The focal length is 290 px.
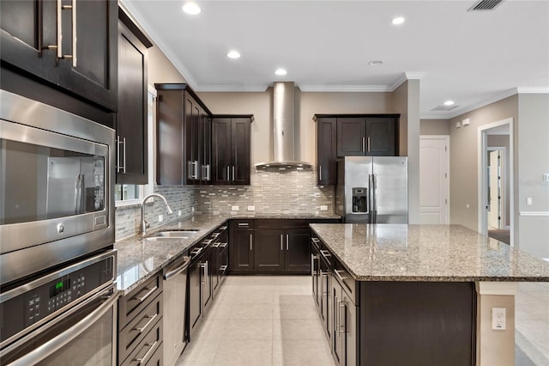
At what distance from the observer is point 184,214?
4277mm

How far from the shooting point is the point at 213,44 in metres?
3.39

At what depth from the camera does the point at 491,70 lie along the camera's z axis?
4.20 metres

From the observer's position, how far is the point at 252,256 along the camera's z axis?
14.3 feet

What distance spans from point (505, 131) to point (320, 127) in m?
4.17

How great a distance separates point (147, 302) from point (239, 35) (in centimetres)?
281

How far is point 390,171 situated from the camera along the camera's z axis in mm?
4164

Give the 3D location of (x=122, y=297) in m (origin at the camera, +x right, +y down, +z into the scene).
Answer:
(-0.71, 0.53, 1.33)

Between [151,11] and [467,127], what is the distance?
251 inches

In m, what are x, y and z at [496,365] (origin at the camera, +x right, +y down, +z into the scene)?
(1.13, 0.93, 1.47)

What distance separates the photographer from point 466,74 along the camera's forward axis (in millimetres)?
4320

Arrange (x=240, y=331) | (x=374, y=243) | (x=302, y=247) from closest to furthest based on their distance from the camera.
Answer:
1. (x=374, y=243)
2. (x=240, y=331)
3. (x=302, y=247)

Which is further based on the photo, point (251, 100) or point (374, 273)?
point (251, 100)

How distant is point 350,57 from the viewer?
3.76 metres

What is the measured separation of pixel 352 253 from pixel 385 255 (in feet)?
0.65

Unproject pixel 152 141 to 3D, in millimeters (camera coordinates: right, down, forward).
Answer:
(-1362, -464, 3205)

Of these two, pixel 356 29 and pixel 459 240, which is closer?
pixel 459 240

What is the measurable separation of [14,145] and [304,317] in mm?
2924

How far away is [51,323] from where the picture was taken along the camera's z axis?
2.72 feet

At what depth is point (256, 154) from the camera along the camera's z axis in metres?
4.95

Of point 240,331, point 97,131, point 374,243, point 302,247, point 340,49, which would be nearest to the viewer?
point 97,131

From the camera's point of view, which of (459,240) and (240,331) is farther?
(240,331)

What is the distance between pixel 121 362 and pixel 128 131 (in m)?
1.34
